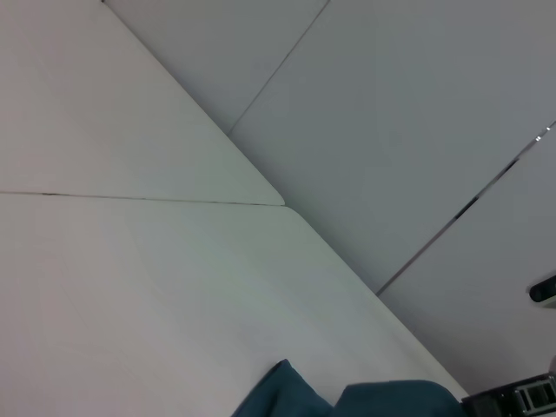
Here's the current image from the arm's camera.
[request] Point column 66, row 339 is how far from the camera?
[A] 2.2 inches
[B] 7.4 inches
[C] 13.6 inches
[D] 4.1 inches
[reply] C
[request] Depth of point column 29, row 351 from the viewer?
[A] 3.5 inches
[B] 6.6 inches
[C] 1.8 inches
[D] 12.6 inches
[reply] D
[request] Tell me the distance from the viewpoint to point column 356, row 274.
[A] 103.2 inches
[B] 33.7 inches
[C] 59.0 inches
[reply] B
